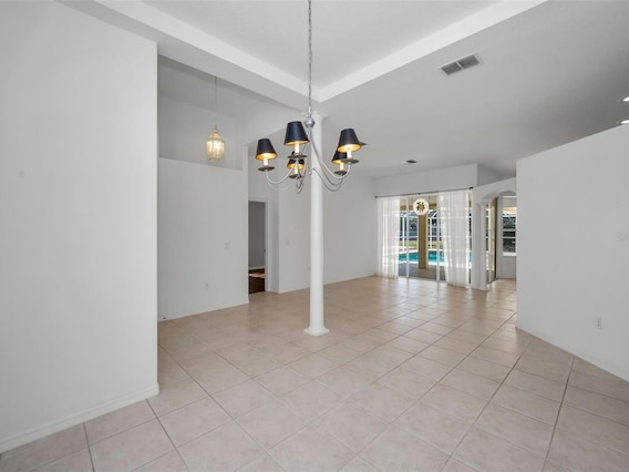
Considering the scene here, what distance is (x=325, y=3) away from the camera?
2328 mm

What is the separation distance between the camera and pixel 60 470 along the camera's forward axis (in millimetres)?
1647

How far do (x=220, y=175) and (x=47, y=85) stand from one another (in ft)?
10.2

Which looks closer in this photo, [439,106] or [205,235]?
[439,106]

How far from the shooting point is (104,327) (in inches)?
85.4

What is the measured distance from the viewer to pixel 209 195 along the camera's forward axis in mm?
4909

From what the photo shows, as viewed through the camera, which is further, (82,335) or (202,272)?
(202,272)

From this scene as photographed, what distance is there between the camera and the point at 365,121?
442cm

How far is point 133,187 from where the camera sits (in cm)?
230

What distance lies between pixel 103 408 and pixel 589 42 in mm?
5217

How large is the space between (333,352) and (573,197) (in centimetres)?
331

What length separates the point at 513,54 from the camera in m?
2.83

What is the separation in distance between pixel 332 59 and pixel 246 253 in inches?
143

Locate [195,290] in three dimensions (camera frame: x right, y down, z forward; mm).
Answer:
(-2079, 947, 4801)

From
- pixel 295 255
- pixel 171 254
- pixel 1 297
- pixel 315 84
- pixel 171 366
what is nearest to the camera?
pixel 1 297

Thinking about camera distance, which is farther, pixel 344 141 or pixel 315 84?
pixel 315 84

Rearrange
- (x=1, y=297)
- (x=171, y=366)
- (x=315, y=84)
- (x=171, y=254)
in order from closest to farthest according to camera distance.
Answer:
(x=1, y=297) < (x=171, y=366) < (x=315, y=84) < (x=171, y=254)

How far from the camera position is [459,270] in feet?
25.1

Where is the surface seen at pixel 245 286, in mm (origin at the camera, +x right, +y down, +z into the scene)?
(-1388, 992, 5518)

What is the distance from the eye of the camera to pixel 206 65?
2883 millimetres

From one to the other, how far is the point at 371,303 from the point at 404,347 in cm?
223

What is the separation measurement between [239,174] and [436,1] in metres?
3.91

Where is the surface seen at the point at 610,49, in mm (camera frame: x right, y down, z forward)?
(2774, -1758, 2801)
